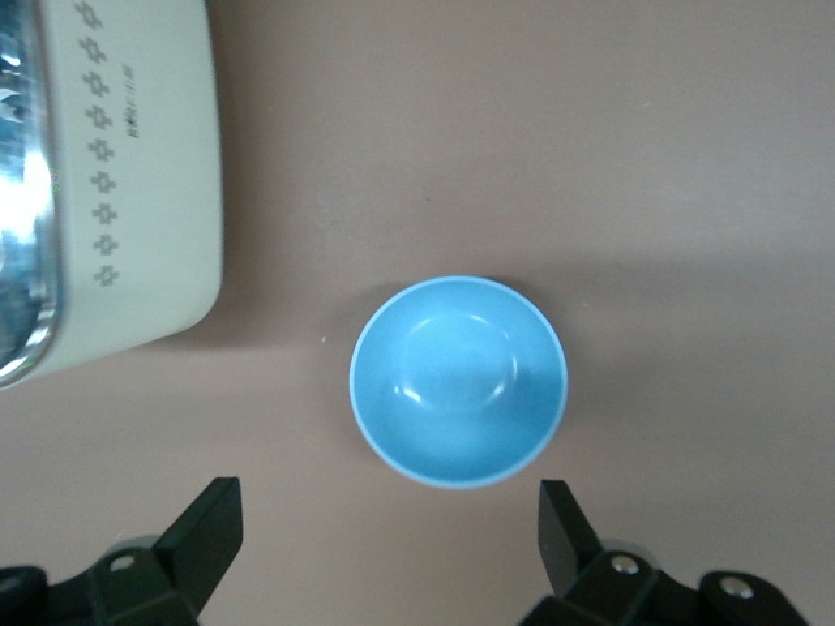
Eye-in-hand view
How far sideways, vertically and forward or back is the blue bowl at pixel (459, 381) from the tool tip? Reply in plain English.
Reaching the blue bowl means the fingers travel 3.7 cm to the right, 0.2 cm up and 19.0 cm forward.
The toaster — how much sideways and how much up or down to line up? Reply in plain English.
The gripper is lined up with the toaster once it moves 12.3 cm to the left and 10.7 cm up.
Would the gripper still be short of the toaster after advancing 10 cm in the direction it points?
No
